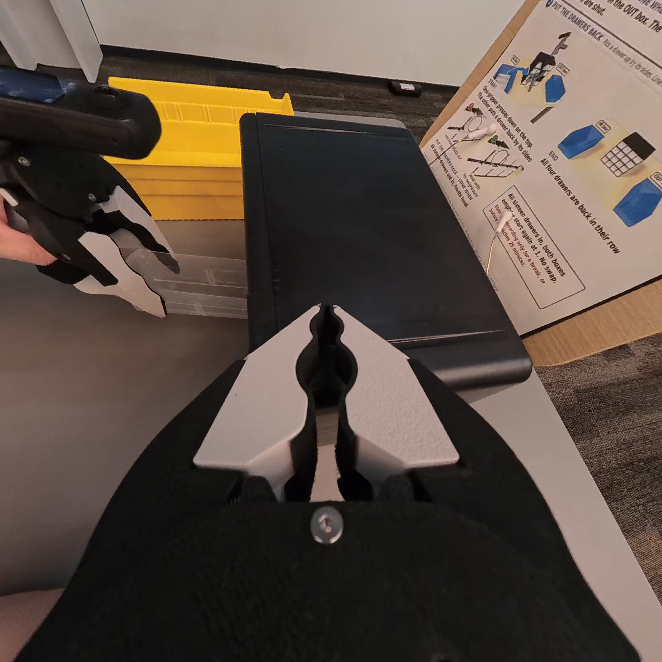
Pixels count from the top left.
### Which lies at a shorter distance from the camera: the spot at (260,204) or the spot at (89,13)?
spot at (260,204)

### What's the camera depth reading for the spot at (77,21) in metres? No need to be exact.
1.7

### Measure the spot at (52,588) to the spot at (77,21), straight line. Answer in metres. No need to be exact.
3.0

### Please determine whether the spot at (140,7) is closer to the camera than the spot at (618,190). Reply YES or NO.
NO

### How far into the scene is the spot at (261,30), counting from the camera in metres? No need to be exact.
2.1

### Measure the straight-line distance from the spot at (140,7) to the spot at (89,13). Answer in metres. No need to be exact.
0.3

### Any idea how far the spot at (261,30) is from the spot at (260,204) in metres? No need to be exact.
2.9

